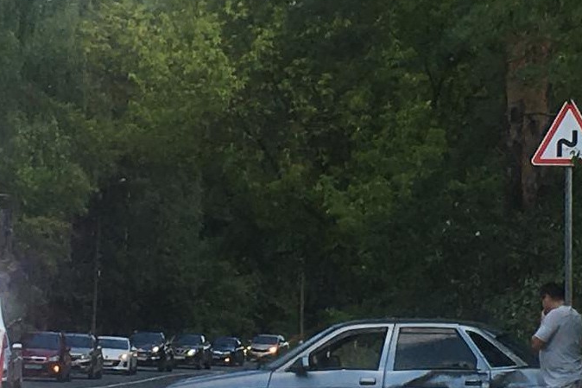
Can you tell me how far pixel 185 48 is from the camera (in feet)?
179

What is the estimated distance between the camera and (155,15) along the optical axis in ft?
212

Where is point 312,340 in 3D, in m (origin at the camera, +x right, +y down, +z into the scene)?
(0.21, 1.44, 17.84)

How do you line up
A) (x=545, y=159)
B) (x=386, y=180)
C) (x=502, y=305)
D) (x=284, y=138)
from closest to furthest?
(x=545, y=159) < (x=502, y=305) < (x=386, y=180) < (x=284, y=138)

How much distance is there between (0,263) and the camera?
17.8 metres

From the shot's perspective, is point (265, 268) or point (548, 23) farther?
point (265, 268)

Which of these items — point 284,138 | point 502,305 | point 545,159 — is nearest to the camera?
point 545,159

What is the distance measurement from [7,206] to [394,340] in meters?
4.05

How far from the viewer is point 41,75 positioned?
2095 inches

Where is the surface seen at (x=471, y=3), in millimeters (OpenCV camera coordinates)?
(3024, -3178, 30731)

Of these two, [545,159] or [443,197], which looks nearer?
[545,159]

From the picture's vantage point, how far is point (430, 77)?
39.4m

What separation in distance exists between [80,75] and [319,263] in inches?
397

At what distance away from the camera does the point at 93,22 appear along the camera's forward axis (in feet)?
222

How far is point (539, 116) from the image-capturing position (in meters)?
29.0

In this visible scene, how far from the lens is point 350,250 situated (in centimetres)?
4591

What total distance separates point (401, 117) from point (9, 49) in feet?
46.0

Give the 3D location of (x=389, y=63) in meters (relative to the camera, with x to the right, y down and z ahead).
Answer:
(2.13, -2.81, 39.41)

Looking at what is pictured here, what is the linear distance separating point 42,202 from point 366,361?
2168 inches

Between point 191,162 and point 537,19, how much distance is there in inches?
1343

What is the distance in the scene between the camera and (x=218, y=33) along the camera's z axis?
53.1 meters

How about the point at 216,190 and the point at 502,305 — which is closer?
the point at 502,305

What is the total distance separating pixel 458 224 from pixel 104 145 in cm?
4202
